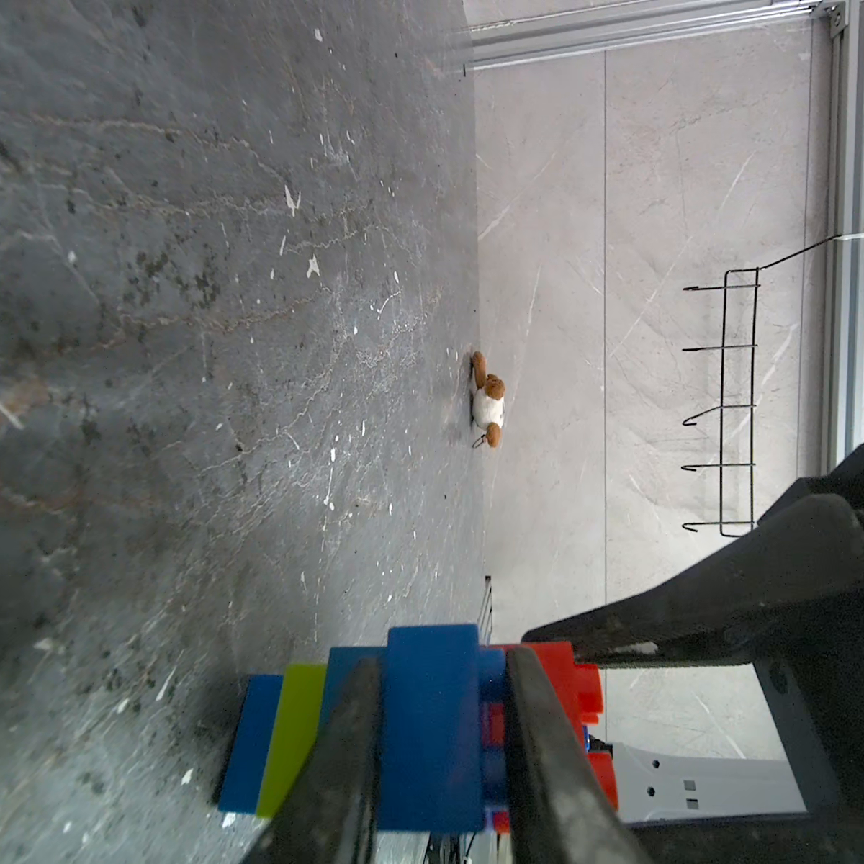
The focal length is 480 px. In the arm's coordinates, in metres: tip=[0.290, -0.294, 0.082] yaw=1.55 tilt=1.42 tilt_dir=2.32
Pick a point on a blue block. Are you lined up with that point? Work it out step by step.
Blue block: at (241, 781)
Going straight down, the gripper lands at: (444, 686)
Gap right in the picture ≈ 0.035 m, after correcting for the viewing angle (in raw pixels, the point is left of the landing spot)
Gap up in the picture ≈ -0.031 m
Picture right, in the arm's axes = (cos(yaw), sin(yaw)) = (cos(1.55), sin(1.55)) = (0.021, 1.000)
Picture up, in the arm's axes = (-sin(yaw), cos(yaw)) = (-1.000, 0.021)
Move = gap right × picture right + gap up × picture up = 0.035 × (0.021, 1.000) + (-0.031) × (-1.000, 0.021) = (0.032, 0.034) m
New position = tip + move = (0.290, -0.294) + (0.032, 0.034) = (0.322, -0.260) m
Length of the move = √(0.032² + 0.034²) = 0.047 m
Lined up (within 0.02 m)? 0.047 ≥ 0.02, so no
